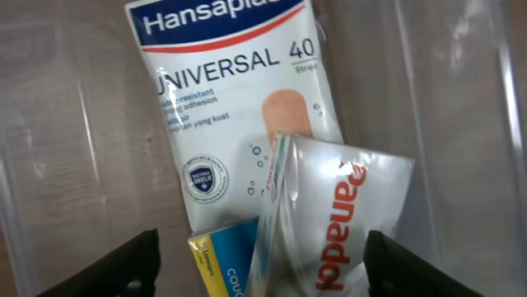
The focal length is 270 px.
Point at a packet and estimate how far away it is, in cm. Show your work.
Pixel: (231, 49)
Endpoints: (165, 117), (324, 69)
Span in pixels = √((324 − 165)² + (117 − 69)²) = 166 px
Actual span ≈ 7.3 cm
Distance from the camera = focal length × actual span / span in pixels = 270 × 7.3 / 166 = 11.9 cm
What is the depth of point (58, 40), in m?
0.164
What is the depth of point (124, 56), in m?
0.164
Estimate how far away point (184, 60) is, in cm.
11.7
